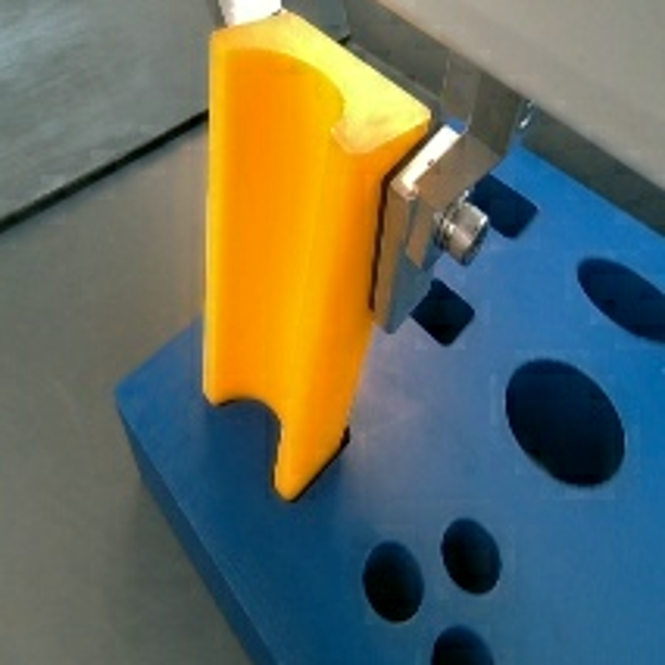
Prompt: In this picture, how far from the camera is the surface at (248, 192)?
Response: 141 mm

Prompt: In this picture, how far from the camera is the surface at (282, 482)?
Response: 162 mm

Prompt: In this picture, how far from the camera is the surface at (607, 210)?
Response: 252 mm

